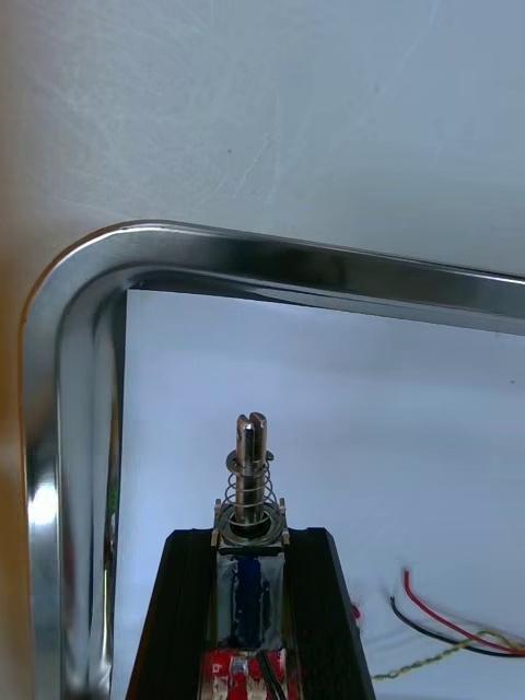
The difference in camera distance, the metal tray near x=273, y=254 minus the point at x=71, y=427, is -0.8 in.
